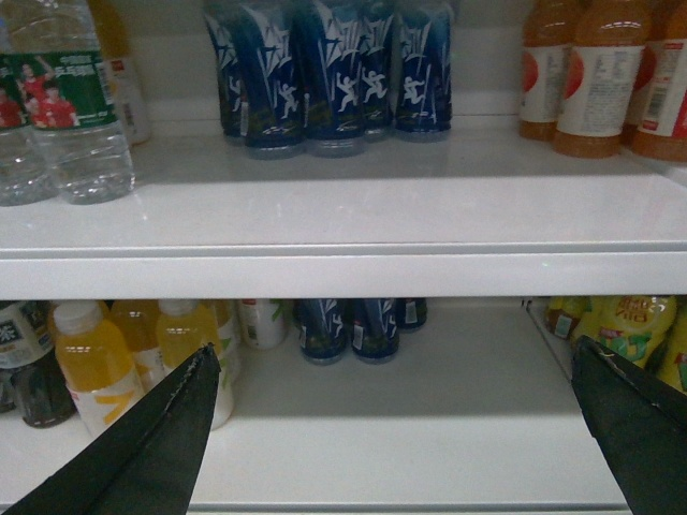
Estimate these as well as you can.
What distance is the spot at (617, 283) from the camera at?
A. 254.0 centimetres B. 123.6 centimetres C. 60.1 centimetres D. 29.3 centimetres
D.

Measure how far the spot at (617, 283) and the spot at (289, 115) are from each other.
A. 63.6 centimetres B. 34.5 centimetres C. 117.2 centimetres
B.

How far from the camera would you say the spot at (252, 246) is?
A. 14.4 centimetres B. 29.5 centimetres
B.

how far behind the spot at (587, 71), depth-wise, is the spot at (252, 362)?
A. 21.4 centimetres B. 13.8 centimetres
A.

How far back is the spot at (455, 311) relative to the spot at (289, 115), as seen by the camera?
A. 13.0 centimetres B. 18.4 centimetres C. 26.0 centimetres D. 9.2 centimetres
C.

